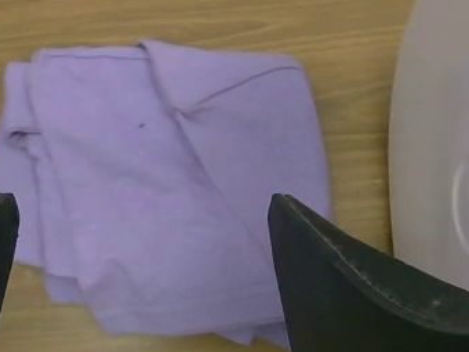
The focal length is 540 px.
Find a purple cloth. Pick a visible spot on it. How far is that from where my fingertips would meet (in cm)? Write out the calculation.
Where the fingertips would meet: pixel (141, 207), depth ≈ 14.9 cm
Purple cloth: pixel (144, 156), depth ≈ 32.5 cm
Ahead = object depth - fingertip depth = 32.5 - 14.9 = 17.6 cm
Right of the fingertips ≈ -0.6 cm
Down from the fingertips ≈ -0.8 cm
Straight-line distance = sqrt(ahead^2 + right^2 + down^2) = sqrt(17.6^2 + (-0.6)^2 + (-0.8)^2) = 17.6 cm
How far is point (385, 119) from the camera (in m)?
0.350
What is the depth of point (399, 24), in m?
0.365
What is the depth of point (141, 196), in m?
0.320
